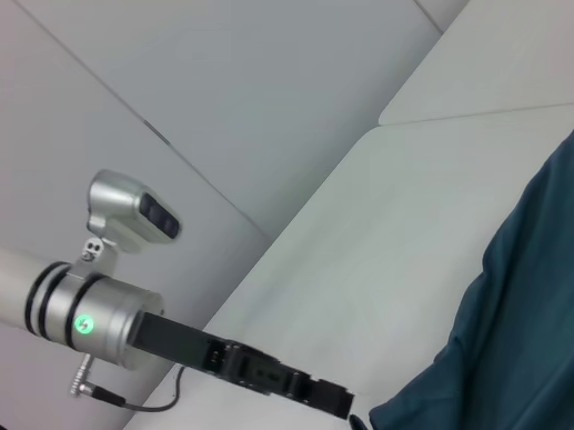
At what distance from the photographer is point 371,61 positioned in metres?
0.961

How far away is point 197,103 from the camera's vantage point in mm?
884

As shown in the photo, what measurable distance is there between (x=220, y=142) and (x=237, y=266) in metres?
0.172

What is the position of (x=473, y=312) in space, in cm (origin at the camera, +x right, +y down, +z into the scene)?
(13.1, 6.9, 48.2)

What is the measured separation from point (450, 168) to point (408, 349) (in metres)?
0.221

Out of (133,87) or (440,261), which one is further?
(133,87)

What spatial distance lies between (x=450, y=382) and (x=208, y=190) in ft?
1.729

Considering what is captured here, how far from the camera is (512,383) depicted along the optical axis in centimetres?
42.8

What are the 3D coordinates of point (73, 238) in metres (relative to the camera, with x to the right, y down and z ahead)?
(-0.269, 0.029, 0.846)

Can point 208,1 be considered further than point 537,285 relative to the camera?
Yes

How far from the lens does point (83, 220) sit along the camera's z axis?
33.46 inches

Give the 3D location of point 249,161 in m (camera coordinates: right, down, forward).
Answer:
(-0.052, -0.073, 0.918)

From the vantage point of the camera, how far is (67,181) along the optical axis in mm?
839

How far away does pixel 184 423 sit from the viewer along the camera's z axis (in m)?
0.724

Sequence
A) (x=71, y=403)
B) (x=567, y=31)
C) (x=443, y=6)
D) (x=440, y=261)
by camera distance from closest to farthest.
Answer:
(x=440, y=261) → (x=567, y=31) → (x=71, y=403) → (x=443, y=6)

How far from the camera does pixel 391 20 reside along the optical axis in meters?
0.963

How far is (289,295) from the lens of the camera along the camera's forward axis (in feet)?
2.455

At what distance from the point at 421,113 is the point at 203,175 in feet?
0.965

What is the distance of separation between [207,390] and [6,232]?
0.315 metres

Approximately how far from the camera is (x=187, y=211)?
897 millimetres

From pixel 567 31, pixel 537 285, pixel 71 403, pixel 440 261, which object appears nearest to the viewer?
pixel 537 285

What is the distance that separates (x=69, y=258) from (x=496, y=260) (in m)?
0.548

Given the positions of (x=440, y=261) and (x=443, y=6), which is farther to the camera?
(x=443, y=6)
